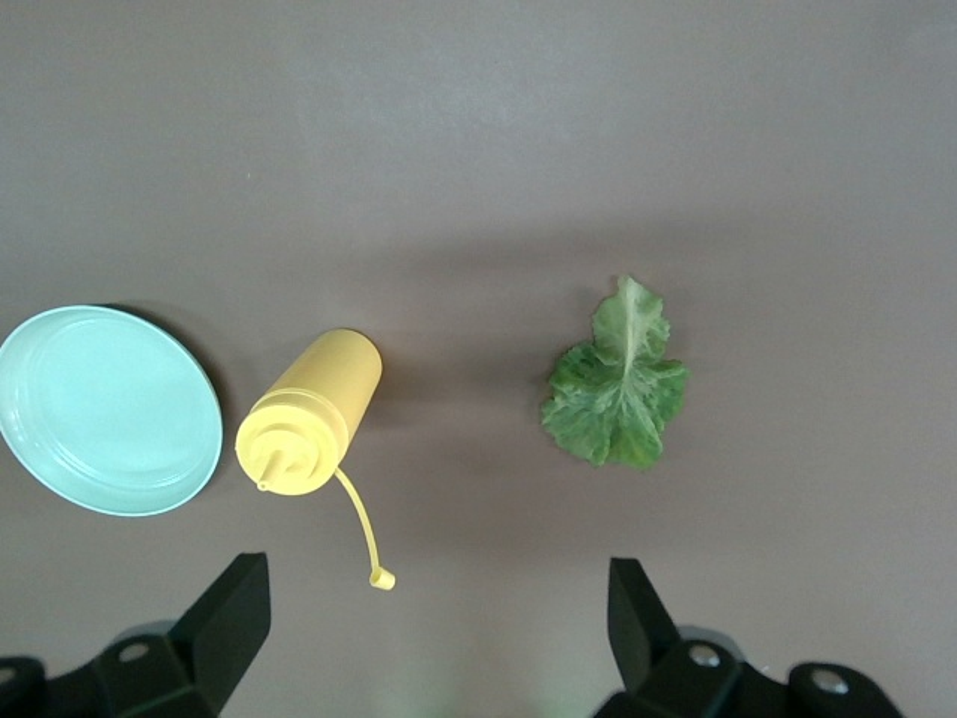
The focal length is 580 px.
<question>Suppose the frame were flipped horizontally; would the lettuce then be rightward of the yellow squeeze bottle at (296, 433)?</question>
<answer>no</answer>
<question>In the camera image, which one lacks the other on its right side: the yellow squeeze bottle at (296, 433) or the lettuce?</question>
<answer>the lettuce</answer>
